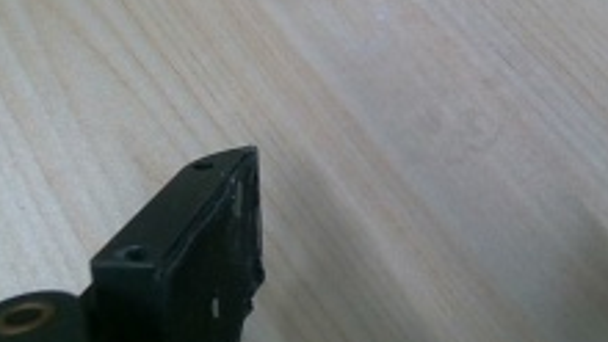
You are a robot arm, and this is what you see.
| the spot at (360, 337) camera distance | 4.5 in. |
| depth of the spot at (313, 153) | 4.9 in. |
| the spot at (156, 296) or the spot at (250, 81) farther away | The spot at (250, 81). |
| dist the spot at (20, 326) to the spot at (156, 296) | 0.5 in. |
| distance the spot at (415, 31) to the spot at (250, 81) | 1.5 in. |
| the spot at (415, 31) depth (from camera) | 5.1 in. |
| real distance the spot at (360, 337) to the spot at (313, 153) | 1.5 in. |
